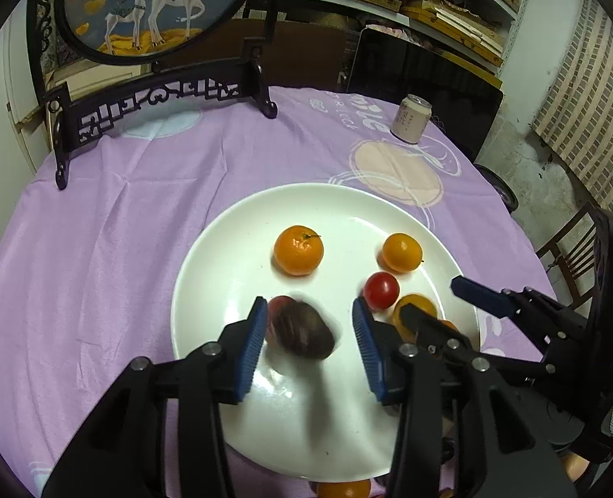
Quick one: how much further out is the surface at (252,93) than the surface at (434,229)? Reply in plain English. Depth-wise, the surface at (252,93) exceeds the surface at (434,229) by 9.8 cm.
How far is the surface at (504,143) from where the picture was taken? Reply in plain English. The camera sees the surface at (504,143) at a depth of 109.5 cm.
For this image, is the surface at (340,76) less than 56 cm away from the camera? No
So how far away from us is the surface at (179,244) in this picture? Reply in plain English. The estimated depth of the surface at (179,244) from the camera is 21.0 cm.
